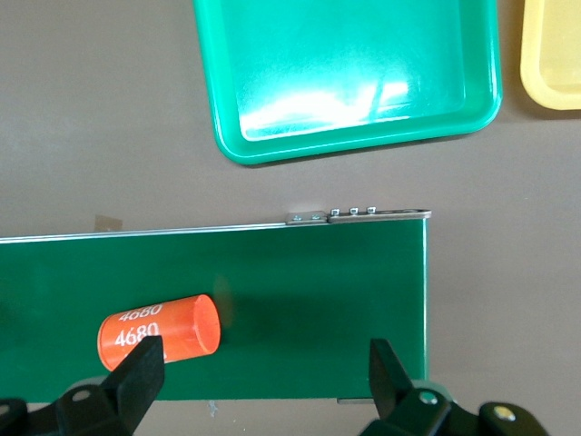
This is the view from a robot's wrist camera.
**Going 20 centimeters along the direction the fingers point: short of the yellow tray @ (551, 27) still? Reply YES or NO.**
NO

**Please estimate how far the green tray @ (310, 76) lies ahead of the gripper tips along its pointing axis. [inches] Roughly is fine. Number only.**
7

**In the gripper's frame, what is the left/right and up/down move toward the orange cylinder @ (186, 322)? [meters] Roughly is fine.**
left: 0.07, then down: 0.03

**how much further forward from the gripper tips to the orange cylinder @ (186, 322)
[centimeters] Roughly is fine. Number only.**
9

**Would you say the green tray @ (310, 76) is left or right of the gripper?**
right

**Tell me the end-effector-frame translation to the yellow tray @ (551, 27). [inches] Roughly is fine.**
right: 9, then up: 8, then forward: 6

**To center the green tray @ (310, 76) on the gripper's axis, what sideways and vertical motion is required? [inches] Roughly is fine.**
right: 1, then up: 7

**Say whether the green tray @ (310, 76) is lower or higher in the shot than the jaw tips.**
higher

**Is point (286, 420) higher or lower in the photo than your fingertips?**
lower

